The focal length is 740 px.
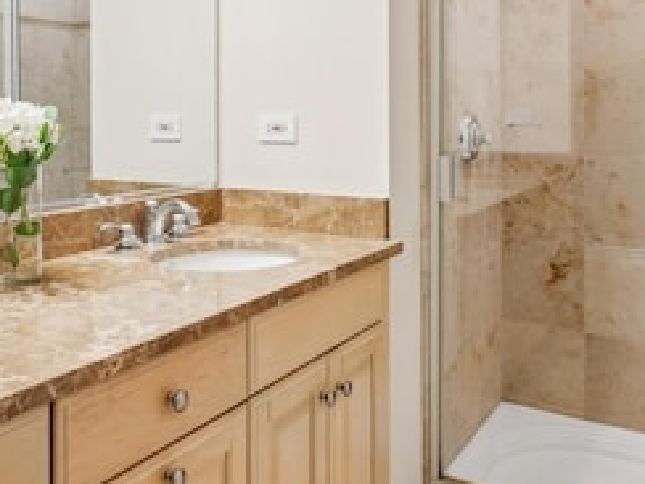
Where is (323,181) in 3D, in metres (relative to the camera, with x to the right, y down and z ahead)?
(0.00, -0.17, 2.02)

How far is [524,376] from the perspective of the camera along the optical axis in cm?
282

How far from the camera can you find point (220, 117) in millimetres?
2124

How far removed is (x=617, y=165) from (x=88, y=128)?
169 centimetres

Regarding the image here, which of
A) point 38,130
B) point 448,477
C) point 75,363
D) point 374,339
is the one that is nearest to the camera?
point 75,363

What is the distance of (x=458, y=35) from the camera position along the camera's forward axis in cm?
222

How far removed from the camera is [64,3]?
171 cm

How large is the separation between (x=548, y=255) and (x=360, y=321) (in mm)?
1128

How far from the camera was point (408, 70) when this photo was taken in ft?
6.57

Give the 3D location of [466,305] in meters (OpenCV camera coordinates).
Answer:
(0.43, 0.18, 2.47)

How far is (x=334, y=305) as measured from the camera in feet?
5.52

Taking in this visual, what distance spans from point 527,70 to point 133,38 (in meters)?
1.32

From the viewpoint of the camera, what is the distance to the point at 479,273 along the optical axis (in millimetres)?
2534

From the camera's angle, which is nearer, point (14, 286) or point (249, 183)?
point (14, 286)

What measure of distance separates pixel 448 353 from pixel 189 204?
92 centimetres

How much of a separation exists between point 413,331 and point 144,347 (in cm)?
124

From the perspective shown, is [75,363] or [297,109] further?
[297,109]

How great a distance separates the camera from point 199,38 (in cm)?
205

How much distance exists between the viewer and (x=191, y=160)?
6.89 ft

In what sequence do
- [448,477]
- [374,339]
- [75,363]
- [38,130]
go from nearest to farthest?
[75,363] < [38,130] < [374,339] < [448,477]

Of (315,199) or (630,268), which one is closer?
(315,199)

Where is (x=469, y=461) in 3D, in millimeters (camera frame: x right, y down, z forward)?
(417, 636, 2481)

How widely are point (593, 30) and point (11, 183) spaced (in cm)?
197
